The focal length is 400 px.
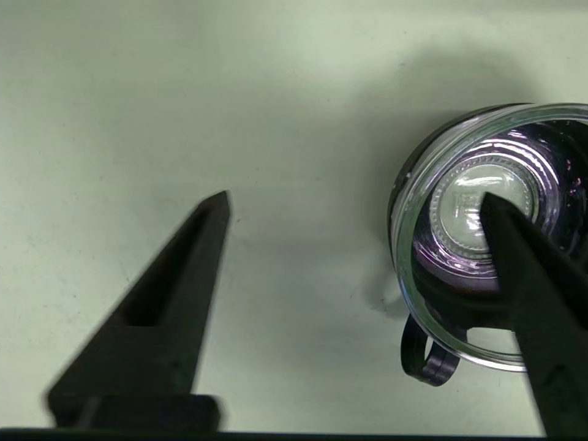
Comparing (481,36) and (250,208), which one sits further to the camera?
(250,208)

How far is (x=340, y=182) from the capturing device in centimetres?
15.4

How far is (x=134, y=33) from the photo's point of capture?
15.0 centimetres

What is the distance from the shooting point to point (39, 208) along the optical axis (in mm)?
175

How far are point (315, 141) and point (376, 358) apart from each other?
9.8cm

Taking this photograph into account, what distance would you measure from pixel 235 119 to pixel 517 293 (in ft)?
0.37

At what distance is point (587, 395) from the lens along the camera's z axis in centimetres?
6.4

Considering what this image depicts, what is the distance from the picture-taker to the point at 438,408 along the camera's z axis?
0.17 meters

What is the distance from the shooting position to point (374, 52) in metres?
0.14

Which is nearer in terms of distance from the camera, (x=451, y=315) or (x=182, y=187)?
(x=451, y=315)

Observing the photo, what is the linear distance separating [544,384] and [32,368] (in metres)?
0.22

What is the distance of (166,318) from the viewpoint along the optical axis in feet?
0.26

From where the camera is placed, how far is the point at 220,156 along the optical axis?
15.8 centimetres

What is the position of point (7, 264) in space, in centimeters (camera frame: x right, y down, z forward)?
(-12.8, 2.0, 18.4)

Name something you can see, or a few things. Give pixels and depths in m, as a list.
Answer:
- cup (535, 159): 0.122 m

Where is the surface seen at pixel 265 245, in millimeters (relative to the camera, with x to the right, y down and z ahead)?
(-11, 11, 165)

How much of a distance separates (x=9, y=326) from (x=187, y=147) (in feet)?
0.41

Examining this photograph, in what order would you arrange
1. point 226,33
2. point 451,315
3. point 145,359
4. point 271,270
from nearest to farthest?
point 145,359 < point 451,315 < point 226,33 < point 271,270
